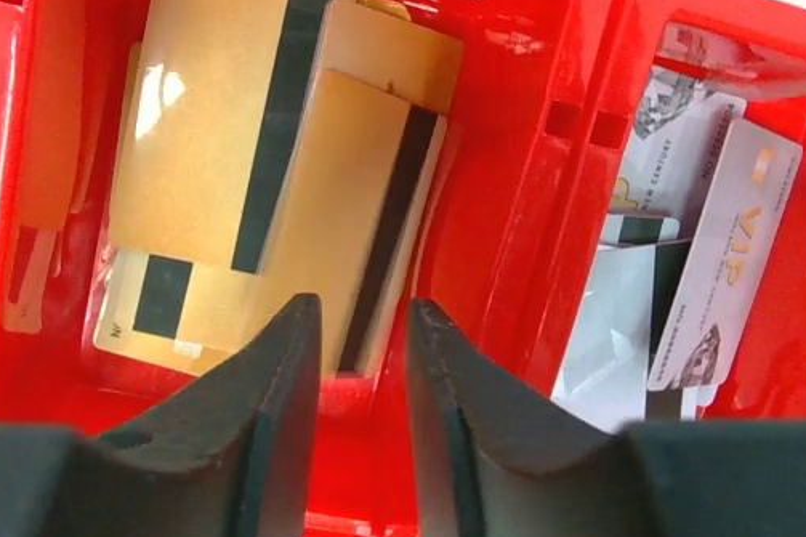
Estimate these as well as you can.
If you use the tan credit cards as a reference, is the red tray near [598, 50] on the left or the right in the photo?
right
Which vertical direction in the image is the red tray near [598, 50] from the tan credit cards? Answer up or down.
up
